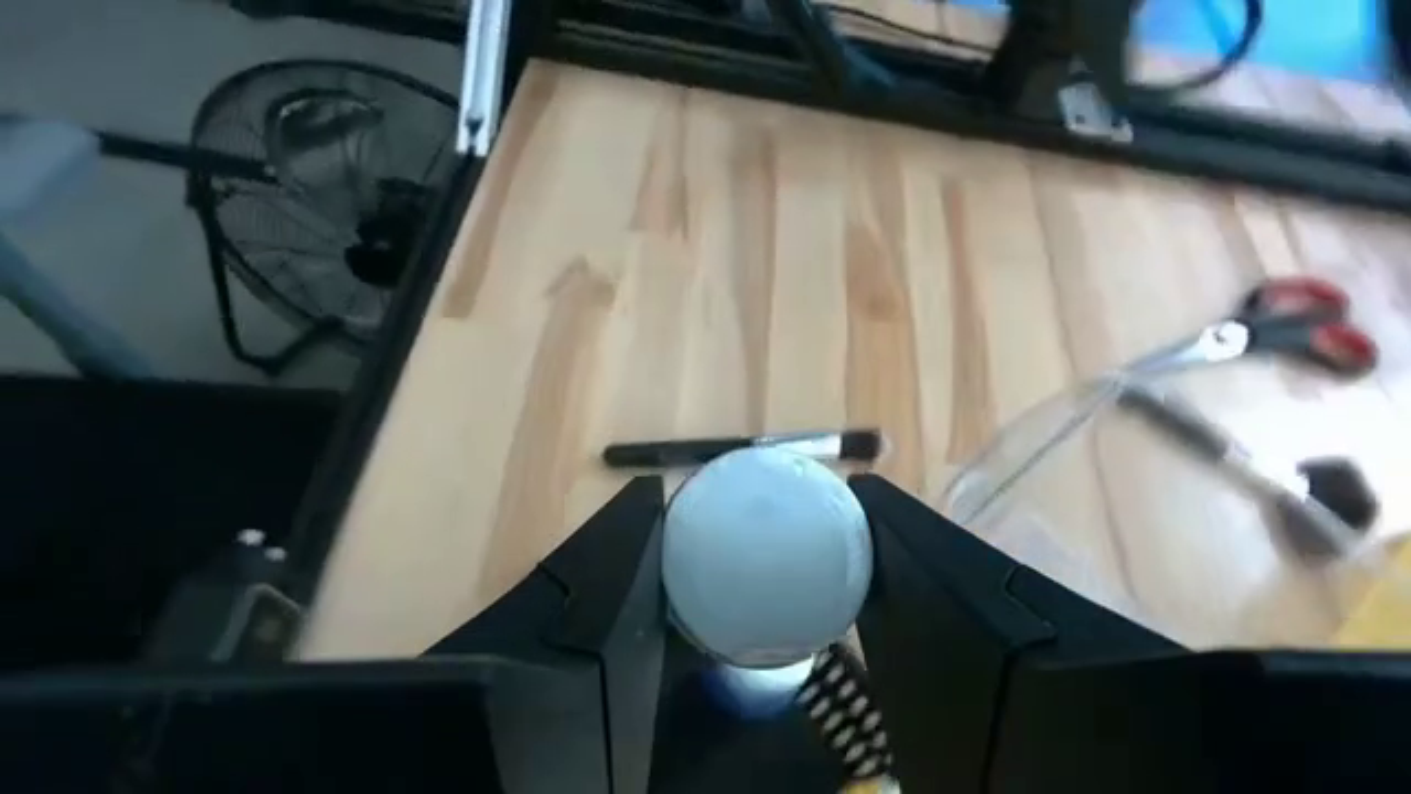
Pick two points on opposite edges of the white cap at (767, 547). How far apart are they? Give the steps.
Real span ≈ 2.7 cm
Endpoints: (767, 448), (767, 664)
Span in the image = 664 - 448 = 216 px
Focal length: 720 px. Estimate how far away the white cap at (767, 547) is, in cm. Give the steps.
Distance from the camera = focal length × real span / span in the image = 720 × 2.7 / 216 = 9.0 cm
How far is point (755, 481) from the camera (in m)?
0.09
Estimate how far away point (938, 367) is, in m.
0.41
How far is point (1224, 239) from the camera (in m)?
0.51
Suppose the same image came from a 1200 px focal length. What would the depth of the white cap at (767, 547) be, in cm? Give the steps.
Distance from the camera = focal length × real span / span in the image = 1200 × 2.7 / 216 = 15.0 cm
